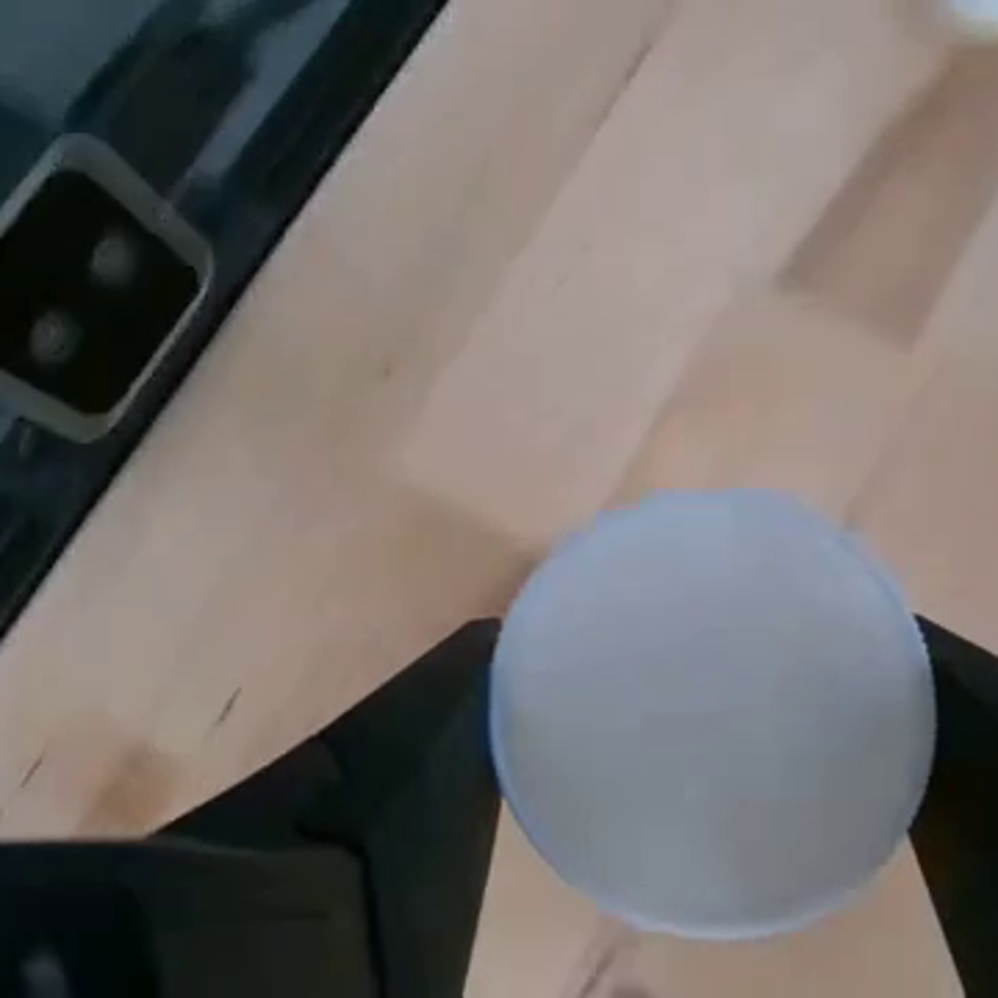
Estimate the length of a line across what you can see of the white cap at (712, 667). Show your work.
True size ≈ 4.4 cm
Edge pixels: (712, 492), (712, 938)
Size in the image = 938 - 492 = 446 px
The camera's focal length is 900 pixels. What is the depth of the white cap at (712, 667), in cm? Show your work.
Distance from the camera = focal length × true size / size in the image = 900 × 4.4 / 446 = 8.9 cm
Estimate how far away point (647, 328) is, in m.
0.182
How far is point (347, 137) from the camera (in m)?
0.205
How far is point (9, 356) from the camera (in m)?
0.154
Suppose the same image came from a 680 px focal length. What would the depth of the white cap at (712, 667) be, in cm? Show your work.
Distance from the camera = focal length × true size / size in the image = 680 × 4.4 / 446 = 6.7 cm
